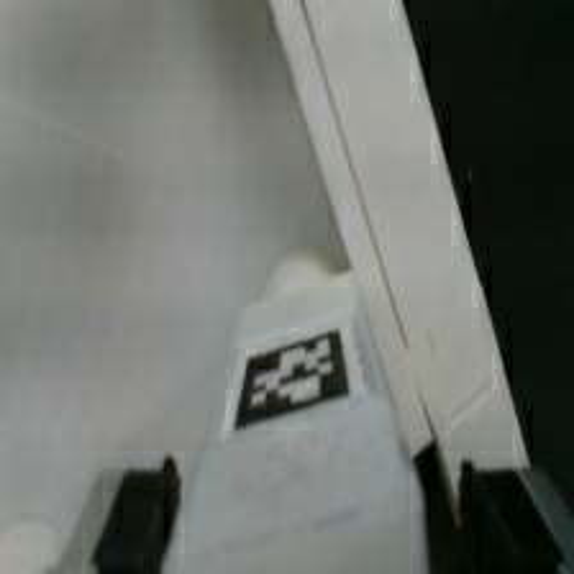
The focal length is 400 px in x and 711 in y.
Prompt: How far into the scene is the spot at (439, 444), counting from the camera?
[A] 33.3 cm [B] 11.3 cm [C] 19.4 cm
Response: B

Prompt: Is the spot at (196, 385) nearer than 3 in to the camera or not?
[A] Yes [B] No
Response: B

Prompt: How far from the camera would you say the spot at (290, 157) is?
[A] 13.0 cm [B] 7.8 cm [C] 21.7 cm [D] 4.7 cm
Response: A

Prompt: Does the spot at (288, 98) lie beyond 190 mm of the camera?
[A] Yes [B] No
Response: B

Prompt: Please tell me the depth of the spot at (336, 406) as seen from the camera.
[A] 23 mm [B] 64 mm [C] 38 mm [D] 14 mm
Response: B

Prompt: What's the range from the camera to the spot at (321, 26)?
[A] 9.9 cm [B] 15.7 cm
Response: A

